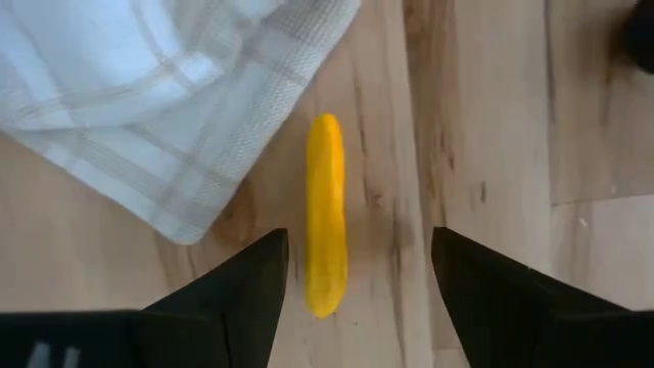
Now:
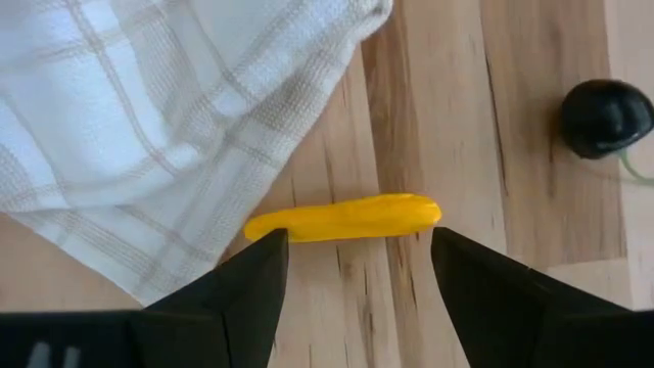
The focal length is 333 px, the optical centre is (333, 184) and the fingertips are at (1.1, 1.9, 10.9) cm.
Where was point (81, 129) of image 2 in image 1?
[83, 26]
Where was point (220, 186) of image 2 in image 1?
[239, 103]
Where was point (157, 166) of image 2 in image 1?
[170, 77]
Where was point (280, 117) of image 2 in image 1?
[305, 25]
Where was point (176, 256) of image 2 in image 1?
[193, 180]
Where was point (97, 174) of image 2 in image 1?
[103, 82]
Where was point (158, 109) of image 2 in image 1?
[169, 12]
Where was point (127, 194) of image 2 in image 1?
[136, 111]
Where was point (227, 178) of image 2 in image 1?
[246, 94]
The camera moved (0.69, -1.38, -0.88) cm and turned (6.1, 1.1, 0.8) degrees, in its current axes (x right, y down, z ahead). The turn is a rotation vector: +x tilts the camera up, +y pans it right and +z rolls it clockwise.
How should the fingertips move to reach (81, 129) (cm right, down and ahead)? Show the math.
In image 1: (83, 26)
Lens distortion: small
With the camera's turn undone = (83, 26) rotated by (-6.1, -1.1, -0.8) degrees = (82, 69)
Disparity in y = 69 - 129 = -60 px
Pixels from centre = 69 - 184 = -115 px
Depth = (focal length × move down - pixels from centre × move ahead) / disparity = (333 × (-1.38) - (-115) × (-0.88)) / (-60) = (-459.54 - 101.2) / (-60) = -560.74 / (-60) = 9.3 cm
Right of the camera = (x - centre x) × depth / focal length = (81 - 333) × 9.3 / 333 = -7.0 cm
Down from the camera = (y - centre y) × depth / focal length = (129 - 184) × 9.3 / 333 = -1.5 cm
Offset = (right, down, depth) - fingertips = (-7.0, -1.5, 9.3) - (1.1, 1.9, 10.9) = (-8.1, -3.4, -1.6) cm
Would closing now pinch that exact spot? no
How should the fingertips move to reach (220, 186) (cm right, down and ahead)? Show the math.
In image 1: (239, 103)
Lens distortion: small
With the camera's turn undone = (239, 103) rotated by (-6.1, -1.1, -0.8) degrees = (233, 141)
Disparity in y = 141 - 186 = -45 px
Pixels from centre = 141 - 184 = -43 px
Depth = (focal length × move down - pixels from centre × move ahead) / disparity = (333 × (-1.38) - (-43) × (-0.88)) / (-45) = (-459.54 - 37.84) / (-45) = -497.38 / (-45) = 11.1 cm
Right of the camera = (x - centre x) × depth / focal length = (220 - 333) × 11.1 / 333 = -3.8 cm
Down from the camera = (y - centre y) × depth / focal length = (186 - 184) × 11.1 / 333 = 0.1 cm
Offset = (right, down, depth) - fingertips = (-3.8, 0.1, 11.1) - (1.1, 1.9, 10.9) = (-4.9, -1.8, 0.2) cm
Would closing now pinch that exact spot? maybe
